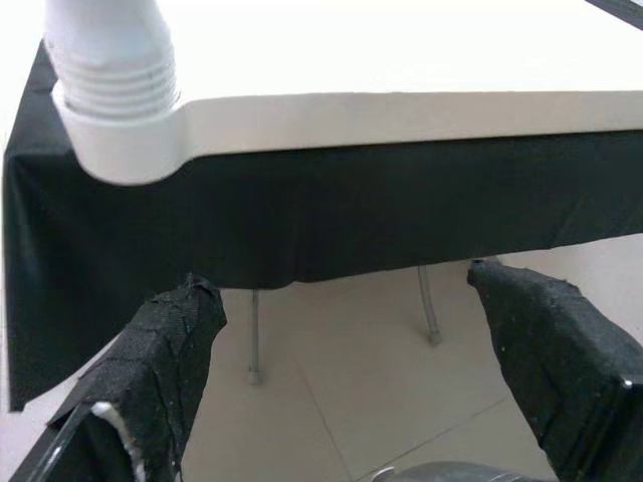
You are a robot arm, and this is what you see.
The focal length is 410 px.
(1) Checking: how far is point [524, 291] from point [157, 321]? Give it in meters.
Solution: ~0.072 meters
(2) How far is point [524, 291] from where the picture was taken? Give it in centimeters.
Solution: ~8.1 centimeters
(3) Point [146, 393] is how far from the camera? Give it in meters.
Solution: ~0.065 meters
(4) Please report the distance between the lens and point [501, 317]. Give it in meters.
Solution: ~0.090 meters
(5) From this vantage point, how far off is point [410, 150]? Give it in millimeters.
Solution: ~237 millimeters
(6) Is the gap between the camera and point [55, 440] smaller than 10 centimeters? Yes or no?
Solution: yes
